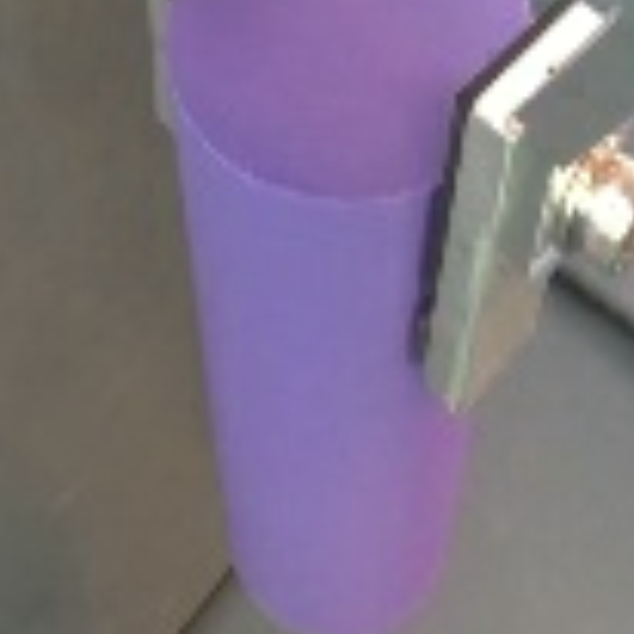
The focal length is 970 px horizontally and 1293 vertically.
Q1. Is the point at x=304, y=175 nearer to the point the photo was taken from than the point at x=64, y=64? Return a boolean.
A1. true

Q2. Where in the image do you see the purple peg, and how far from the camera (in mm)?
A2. x=341, y=255, 130 mm

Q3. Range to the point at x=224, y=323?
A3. 150 mm

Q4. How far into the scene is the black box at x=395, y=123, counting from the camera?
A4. I can't see the black box here.

